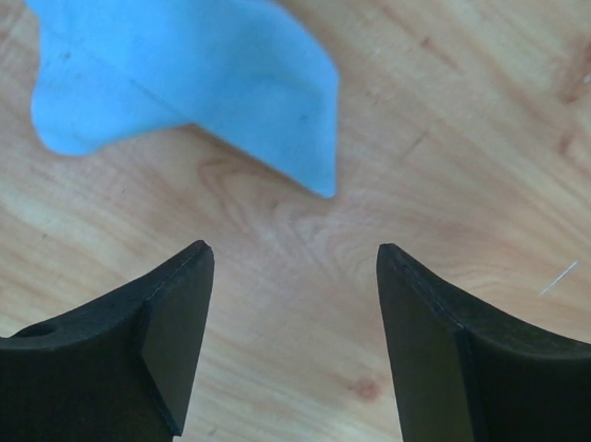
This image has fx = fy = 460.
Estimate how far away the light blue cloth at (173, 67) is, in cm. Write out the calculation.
Actual size ≈ 9.6 cm
Edges: (39, 67), (335, 67)
Size in pixels = 335 - 39 = 296 px
Depth = focal length * actual size / size in pixels = 460 * 9.6 / 296 = 14.9 cm
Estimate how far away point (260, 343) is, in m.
0.198
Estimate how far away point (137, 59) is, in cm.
14.7
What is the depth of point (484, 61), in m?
0.169
